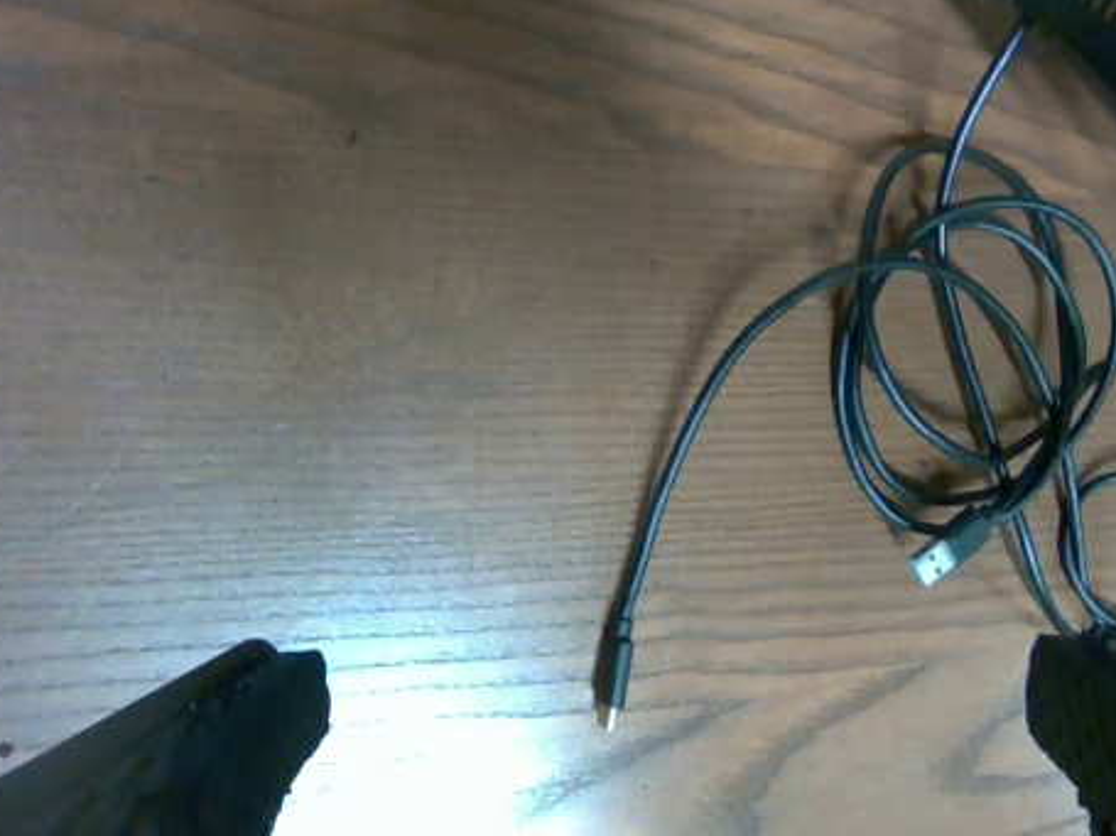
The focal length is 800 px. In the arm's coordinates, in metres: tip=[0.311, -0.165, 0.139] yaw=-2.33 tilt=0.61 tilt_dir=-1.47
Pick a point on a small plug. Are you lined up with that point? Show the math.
Small plug: pixel (967, 533)
Spot straight below the gripper: (460, 507)
Error right in the image ≈ 0.180 m
Error up in the image ≈ -0.017 m
Image right, in the arm's axes = (cos(yaw), sin(yaw)) = (cos(-2.33), sin(-2.33)) = (-0.688, -0.725)
Image up, in the arm's axes = (-sin(yaw), cos(yaw)) = (0.725, -0.688)
Move = error right × image right + error up × image up = 0.180 × (-0.688, -0.725) + (-0.017) × (0.725, -0.688) = (-0.136, -0.119) m
Goal = tip + move = (0.311, -0.165) + (-0.136, -0.119) = (0.175, -0.284) m
Length of the move = √((-0.136)² + (-0.119)²) = 0.181 m
Lined up (within 0.02 m)? 0.181 ≥ 0.02, so no
